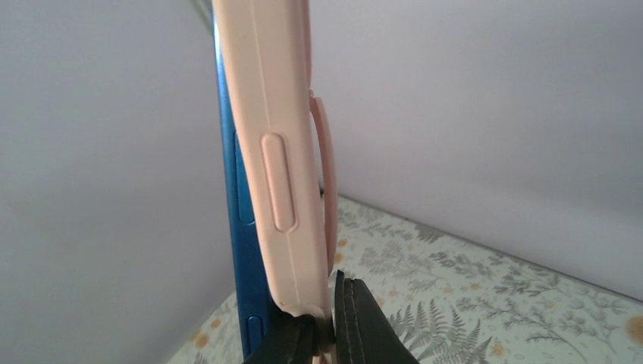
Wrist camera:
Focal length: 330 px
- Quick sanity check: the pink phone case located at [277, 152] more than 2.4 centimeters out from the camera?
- yes
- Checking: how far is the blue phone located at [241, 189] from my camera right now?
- 6.0 centimeters
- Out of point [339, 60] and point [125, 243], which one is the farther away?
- point [125, 243]
